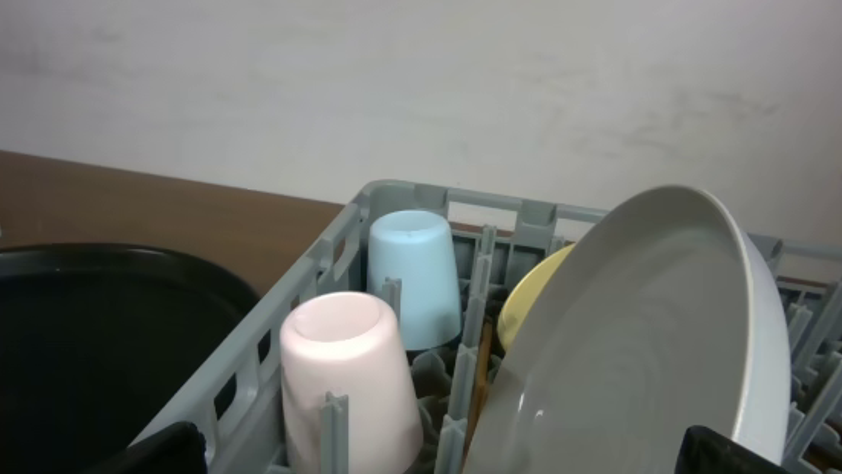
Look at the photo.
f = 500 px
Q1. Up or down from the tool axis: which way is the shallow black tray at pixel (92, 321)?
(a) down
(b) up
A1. (a) down

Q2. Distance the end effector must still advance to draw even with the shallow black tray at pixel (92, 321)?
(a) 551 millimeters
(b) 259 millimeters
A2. (b) 259 millimeters

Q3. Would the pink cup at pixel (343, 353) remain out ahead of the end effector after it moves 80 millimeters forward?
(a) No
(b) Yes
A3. (b) Yes

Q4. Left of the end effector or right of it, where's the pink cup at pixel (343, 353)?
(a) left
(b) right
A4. (a) left

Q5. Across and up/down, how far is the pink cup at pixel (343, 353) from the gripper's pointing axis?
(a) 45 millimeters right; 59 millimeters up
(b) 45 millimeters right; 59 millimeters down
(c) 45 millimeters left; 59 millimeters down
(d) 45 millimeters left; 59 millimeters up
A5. (c) 45 millimeters left; 59 millimeters down

